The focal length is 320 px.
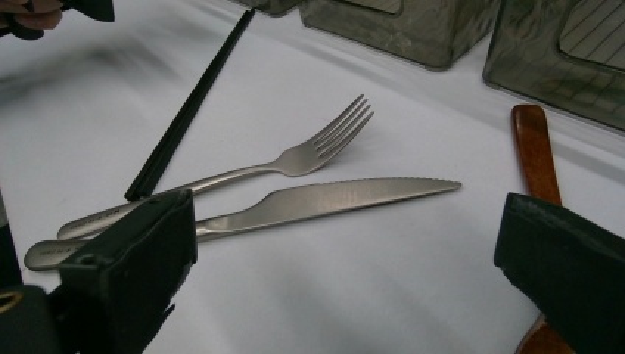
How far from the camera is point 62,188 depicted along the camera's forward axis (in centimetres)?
21.6

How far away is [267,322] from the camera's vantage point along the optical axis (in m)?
0.136

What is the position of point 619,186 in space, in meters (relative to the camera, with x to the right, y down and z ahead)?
(0.139, 0.005, 0.144)

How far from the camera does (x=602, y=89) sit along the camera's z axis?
15.9 cm

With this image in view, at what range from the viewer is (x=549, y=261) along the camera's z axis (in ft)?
0.227

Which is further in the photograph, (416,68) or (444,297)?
(416,68)

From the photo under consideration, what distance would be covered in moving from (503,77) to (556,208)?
5.93 inches

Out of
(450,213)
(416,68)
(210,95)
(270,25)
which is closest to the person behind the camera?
(450,213)

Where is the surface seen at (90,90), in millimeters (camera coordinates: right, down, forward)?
(-206, -80, 295)

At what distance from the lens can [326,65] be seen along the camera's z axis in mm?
246

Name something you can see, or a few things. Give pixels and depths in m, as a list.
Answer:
- steel fork (295,157): 0.190 m
- wooden spoon (535,148): 0.159 m

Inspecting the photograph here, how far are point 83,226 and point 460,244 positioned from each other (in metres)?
0.204

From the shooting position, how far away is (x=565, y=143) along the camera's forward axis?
0.535 ft

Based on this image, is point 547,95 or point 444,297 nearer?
point 444,297

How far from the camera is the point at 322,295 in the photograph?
0.456ft

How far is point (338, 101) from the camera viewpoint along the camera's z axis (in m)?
0.218

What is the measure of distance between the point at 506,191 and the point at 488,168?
0.57 inches

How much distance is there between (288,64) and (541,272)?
0.229 metres
